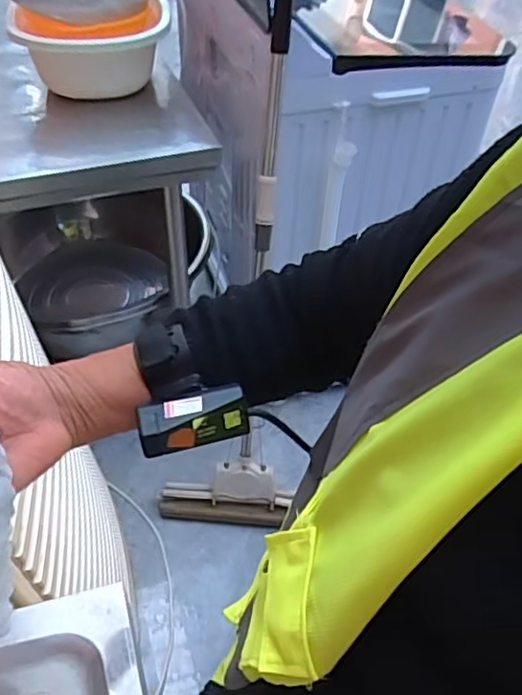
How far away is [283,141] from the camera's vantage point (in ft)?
3.793

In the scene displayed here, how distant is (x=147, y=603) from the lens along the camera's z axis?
1365 mm

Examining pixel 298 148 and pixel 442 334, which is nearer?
pixel 442 334

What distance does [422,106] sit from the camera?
3.983ft

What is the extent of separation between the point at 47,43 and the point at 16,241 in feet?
2.447

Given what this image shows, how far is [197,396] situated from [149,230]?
1589 mm

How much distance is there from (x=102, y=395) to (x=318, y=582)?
0.188m

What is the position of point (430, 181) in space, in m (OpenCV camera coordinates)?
(0.352, -0.344, 1.365)

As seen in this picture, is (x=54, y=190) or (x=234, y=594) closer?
(x=54, y=190)

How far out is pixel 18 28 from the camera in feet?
4.068

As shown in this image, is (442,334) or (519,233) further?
(442,334)

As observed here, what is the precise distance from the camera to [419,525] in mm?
223

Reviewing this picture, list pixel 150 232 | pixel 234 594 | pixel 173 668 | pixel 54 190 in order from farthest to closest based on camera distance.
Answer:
pixel 150 232 → pixel 234 594 → pixel 173 668 → pixel 54 190

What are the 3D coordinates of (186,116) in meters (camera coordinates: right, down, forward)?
(-0.154, -0.463, 1.300)

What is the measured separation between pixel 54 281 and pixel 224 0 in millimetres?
925

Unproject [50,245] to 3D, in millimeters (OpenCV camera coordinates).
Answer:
(-629, -299, 1870)

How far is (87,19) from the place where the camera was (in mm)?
1173

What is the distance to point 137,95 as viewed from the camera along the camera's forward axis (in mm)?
1317

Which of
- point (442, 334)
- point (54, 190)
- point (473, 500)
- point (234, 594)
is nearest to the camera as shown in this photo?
point (473, 500)

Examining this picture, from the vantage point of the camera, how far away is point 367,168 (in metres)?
1.281

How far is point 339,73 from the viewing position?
1.119m

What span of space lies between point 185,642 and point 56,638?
0.884 meters

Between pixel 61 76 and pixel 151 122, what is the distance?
19.0 cm
